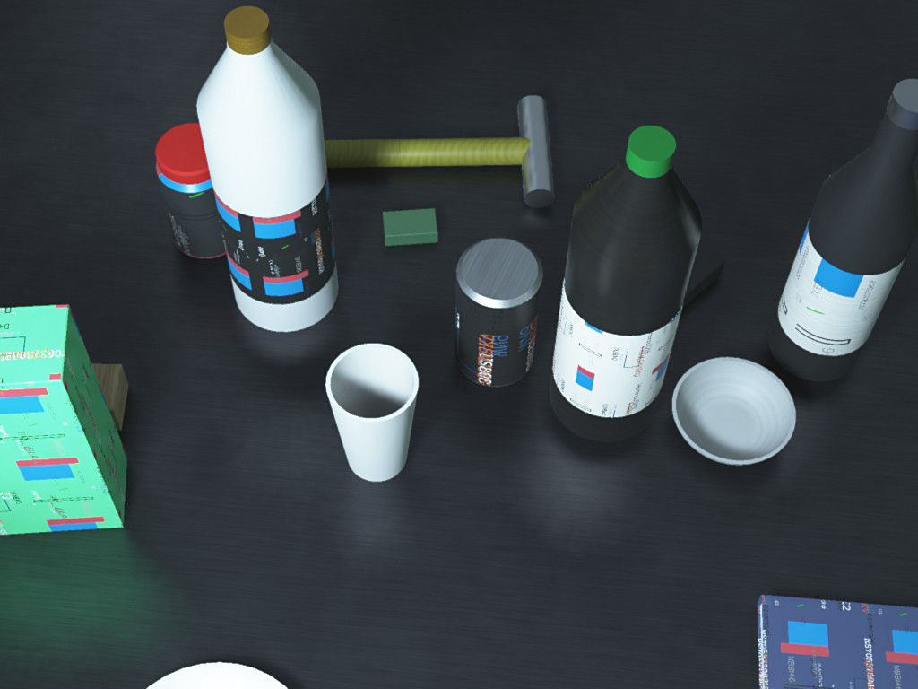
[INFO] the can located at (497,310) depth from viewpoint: 1.069m
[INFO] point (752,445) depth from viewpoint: 1.135m
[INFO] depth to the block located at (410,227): 1.235m
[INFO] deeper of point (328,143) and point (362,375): point (328,143)
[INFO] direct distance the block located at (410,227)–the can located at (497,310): 0.196m
